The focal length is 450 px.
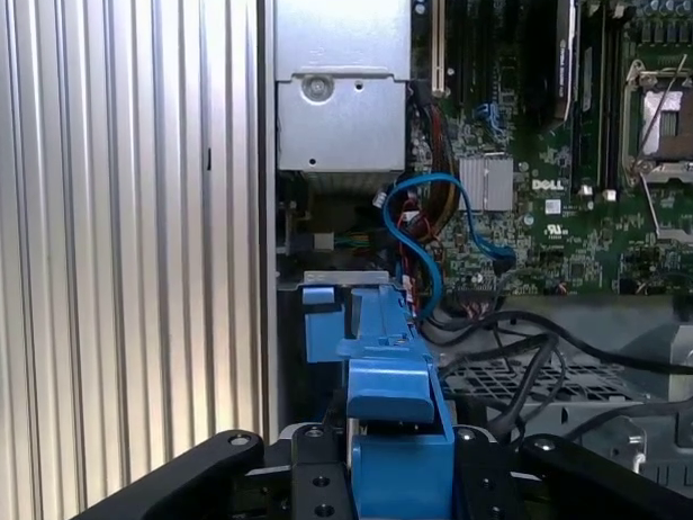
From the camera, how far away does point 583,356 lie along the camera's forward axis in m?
0.39

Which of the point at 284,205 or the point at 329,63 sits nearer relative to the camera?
the point at 329,63

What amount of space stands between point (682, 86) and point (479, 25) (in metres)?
0.18

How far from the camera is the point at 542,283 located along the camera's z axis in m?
0.38

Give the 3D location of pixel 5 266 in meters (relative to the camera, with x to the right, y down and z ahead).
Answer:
(-0.292, 0.005, 0.374)

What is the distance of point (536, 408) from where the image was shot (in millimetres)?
300

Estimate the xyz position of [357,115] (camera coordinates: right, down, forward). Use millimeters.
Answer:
(5, -70, 218)

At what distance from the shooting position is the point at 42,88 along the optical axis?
36.9 cm

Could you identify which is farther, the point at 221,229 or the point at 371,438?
the point at 221,229

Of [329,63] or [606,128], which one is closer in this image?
[329,63]

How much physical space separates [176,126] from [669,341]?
1.341 ft

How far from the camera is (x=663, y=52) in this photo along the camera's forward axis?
1.206ft

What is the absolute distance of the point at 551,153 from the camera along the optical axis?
0.37m

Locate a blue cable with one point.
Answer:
(466, 203)

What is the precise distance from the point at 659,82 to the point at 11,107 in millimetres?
539

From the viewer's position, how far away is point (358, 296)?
0.720ft

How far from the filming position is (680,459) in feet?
0.99

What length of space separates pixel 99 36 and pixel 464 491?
43.1 centimetres
